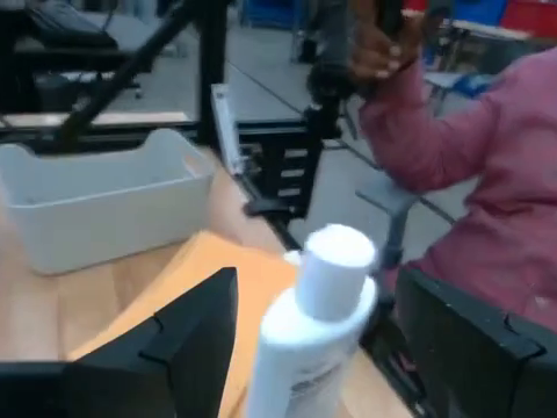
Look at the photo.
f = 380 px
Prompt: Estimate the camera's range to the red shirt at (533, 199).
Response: 50.4 centimeters from the camera.

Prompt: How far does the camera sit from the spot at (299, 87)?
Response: The depth is 400.5 centimeters.

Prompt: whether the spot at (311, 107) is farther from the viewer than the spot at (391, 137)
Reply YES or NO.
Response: YES

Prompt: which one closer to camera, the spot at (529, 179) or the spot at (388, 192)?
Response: The spot at (529, 179) is closest.

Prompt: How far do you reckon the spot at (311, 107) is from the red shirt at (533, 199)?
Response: They're about 40.9 centimeters apart.

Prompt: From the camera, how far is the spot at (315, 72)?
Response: That's 68.1 centimeters.

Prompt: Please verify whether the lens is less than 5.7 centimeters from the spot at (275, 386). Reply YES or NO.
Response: NO

